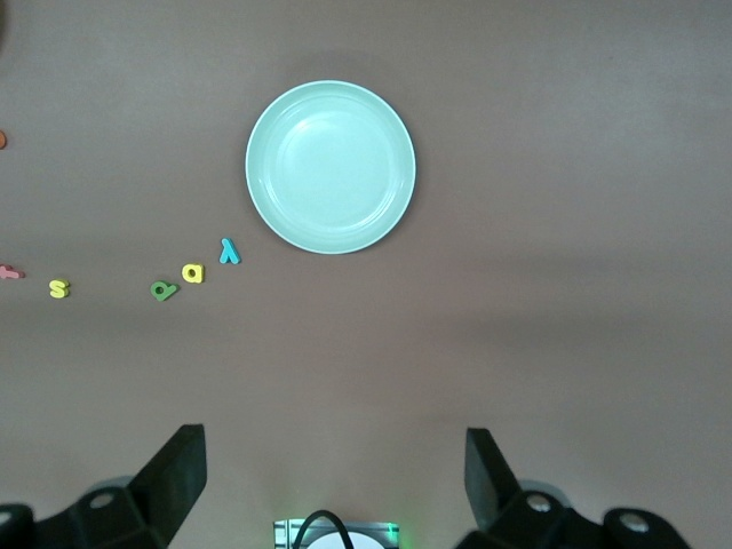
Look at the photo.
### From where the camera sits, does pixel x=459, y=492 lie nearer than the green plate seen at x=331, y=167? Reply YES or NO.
NO

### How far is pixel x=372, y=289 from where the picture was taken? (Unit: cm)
58.1 cm

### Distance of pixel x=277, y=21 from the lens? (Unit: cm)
49.4 cm

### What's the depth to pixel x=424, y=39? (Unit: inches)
19.6 in

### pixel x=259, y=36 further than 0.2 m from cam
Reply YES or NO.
YES

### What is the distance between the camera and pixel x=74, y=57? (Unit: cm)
50.7 cm

